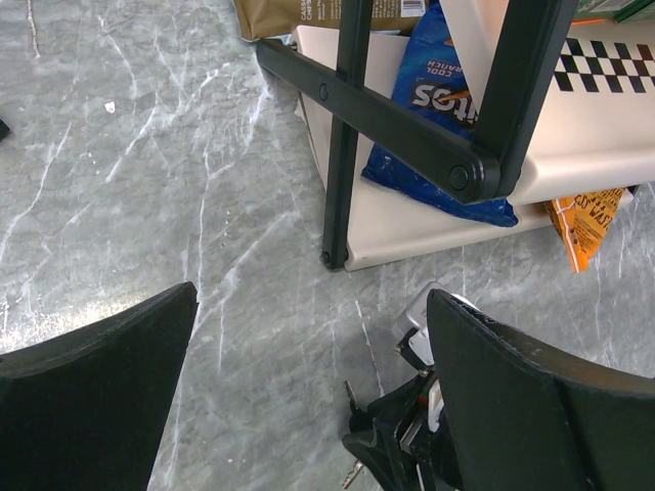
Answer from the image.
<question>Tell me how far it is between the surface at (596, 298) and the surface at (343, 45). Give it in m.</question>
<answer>0.477 metres</answer>
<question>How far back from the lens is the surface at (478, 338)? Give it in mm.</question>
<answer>98 millimetres</answer>
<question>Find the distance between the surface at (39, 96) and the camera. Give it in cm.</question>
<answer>32.7 centimetres</answer>
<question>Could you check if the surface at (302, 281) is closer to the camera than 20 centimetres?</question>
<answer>no</answer>
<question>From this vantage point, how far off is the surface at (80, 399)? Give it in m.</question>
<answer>0.081 metres</answer>
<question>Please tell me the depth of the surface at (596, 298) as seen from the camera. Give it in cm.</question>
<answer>52.7 centimetres</answer>
